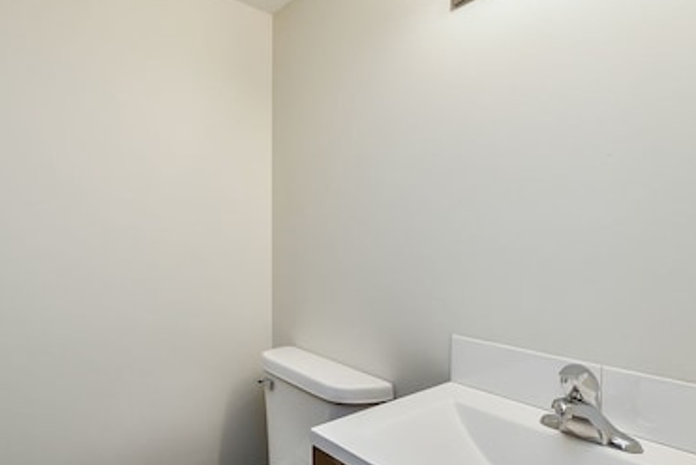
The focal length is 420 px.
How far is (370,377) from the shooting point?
1.25 metres

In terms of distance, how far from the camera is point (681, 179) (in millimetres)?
843

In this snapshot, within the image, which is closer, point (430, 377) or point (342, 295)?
point (430, 377)

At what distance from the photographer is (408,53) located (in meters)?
1.27

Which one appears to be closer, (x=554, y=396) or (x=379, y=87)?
(x=554, y=396)

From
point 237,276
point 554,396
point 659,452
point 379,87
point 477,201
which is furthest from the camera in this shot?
point 237,276

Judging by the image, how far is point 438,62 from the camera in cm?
120

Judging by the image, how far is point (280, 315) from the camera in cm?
164

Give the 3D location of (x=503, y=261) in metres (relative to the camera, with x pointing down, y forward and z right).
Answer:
(0.08, 1.04, 0.34)

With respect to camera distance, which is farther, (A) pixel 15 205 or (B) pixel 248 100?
(B) pixel 248 100

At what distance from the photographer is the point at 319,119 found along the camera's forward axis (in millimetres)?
1515

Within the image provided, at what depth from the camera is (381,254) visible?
1.29 meters

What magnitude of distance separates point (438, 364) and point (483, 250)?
32cm

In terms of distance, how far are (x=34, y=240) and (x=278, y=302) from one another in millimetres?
887

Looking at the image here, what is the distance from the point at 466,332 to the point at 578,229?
338 millimetres

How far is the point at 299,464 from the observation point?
121 centimetres

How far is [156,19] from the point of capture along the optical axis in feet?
4.58

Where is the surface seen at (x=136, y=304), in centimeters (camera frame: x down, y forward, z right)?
(25, 130, -73)

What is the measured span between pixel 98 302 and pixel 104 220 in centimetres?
27

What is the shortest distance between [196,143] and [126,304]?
0.62 m

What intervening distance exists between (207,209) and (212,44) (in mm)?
613

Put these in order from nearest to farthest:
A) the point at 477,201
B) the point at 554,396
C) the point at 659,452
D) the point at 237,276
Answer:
the point at 659,452 < the point at 554,396 < the point at 477,201 < the point at 237,276

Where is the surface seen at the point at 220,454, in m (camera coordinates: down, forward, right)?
(0.86, 1.47, -0.50)
